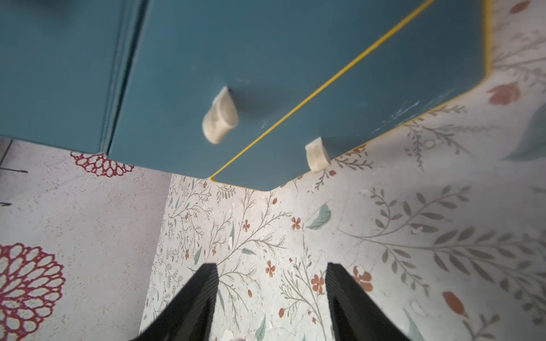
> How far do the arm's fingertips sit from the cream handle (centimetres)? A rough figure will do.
About 7 cm.
